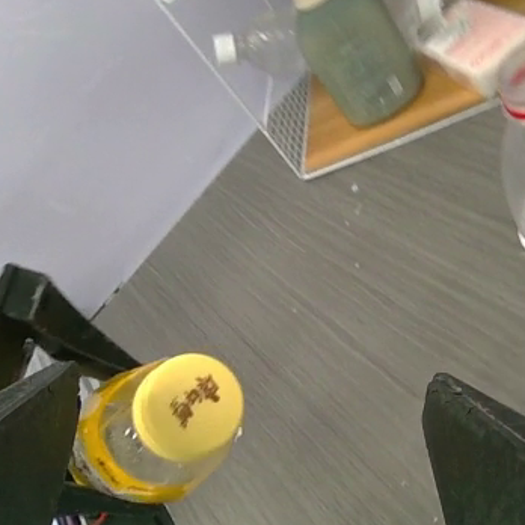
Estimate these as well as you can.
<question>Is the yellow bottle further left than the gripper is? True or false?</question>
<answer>true</answer>
